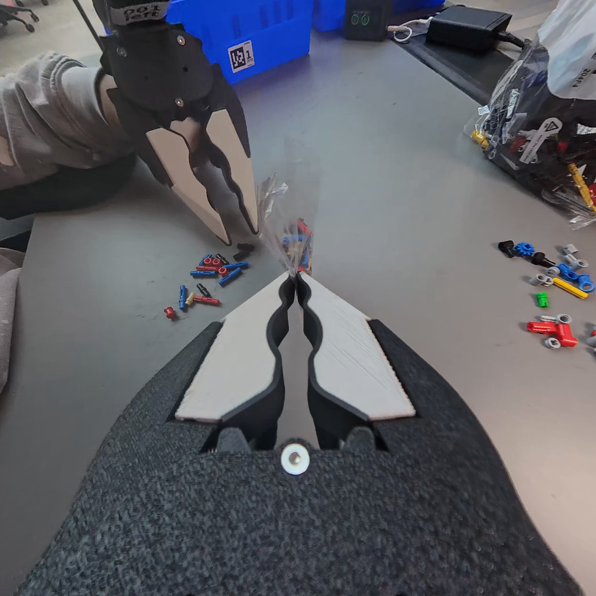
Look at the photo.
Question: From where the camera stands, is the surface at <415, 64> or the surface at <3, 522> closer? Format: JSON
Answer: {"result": "surface at <3, 522>"}

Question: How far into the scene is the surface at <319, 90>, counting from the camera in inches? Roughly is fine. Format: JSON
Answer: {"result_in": 15}

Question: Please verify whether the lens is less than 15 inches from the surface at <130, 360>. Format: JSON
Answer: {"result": true}

